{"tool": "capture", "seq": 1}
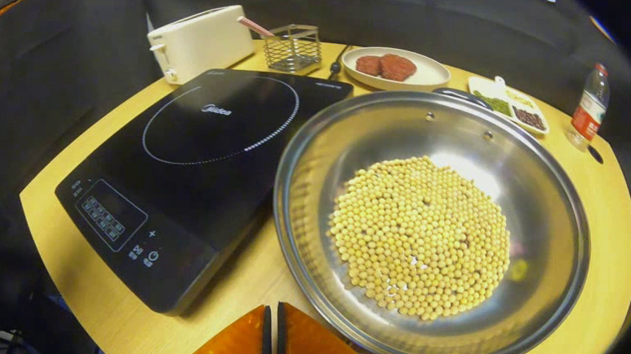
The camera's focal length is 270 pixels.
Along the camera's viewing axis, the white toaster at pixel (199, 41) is 41.3 centimeters out.
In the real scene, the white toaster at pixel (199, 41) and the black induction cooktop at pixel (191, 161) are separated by 35.8 centimeters, point to point.
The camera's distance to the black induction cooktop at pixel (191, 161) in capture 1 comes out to 22.9 centimeters.
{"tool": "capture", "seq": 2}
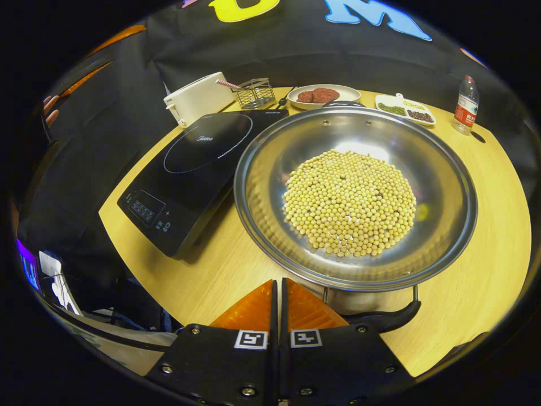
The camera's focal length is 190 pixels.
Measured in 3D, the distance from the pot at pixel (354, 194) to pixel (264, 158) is 12.7 centimeters.
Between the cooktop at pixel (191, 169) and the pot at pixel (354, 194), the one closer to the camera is the pot.
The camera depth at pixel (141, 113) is 78.7 centimeters.
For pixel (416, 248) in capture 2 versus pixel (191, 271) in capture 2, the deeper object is pixel (191, 271) in capture 2.
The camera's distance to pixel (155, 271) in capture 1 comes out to 14.9 centimeters.
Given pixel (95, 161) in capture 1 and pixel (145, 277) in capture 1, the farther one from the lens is pixel (95, 161) in capture 1.
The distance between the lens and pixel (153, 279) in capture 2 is 21.6 centimeters.
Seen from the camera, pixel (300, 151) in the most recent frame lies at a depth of 25.6 centimeters.
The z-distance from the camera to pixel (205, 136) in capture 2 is 33.6 centimeters.
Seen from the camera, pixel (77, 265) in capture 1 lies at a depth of 18.4 centimeters.
